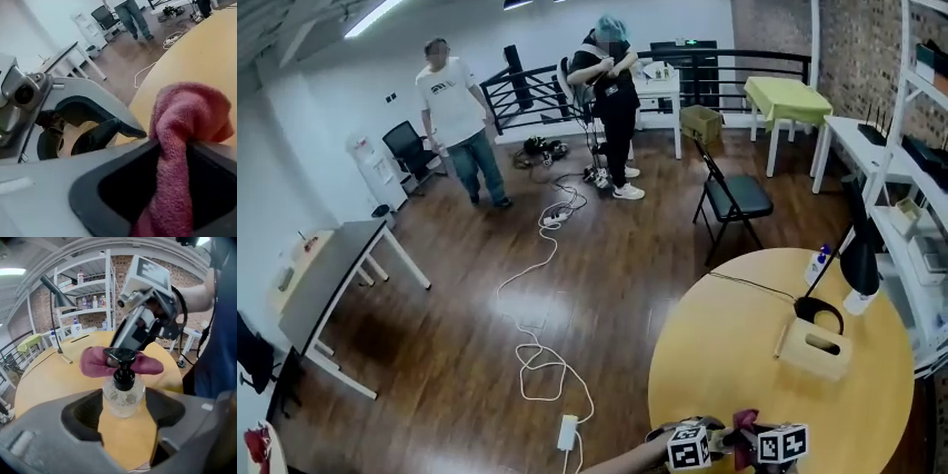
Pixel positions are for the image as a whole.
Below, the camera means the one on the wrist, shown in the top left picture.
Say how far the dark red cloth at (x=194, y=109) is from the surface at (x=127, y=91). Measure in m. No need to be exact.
1.86 m

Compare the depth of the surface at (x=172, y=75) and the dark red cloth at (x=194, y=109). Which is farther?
The surface at (x=172, y=75)

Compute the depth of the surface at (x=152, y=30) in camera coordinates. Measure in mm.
2674 mm

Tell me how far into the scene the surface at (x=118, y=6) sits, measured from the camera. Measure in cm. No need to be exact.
208 cm

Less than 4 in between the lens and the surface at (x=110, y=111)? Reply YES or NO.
NO

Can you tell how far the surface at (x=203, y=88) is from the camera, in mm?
95 mm

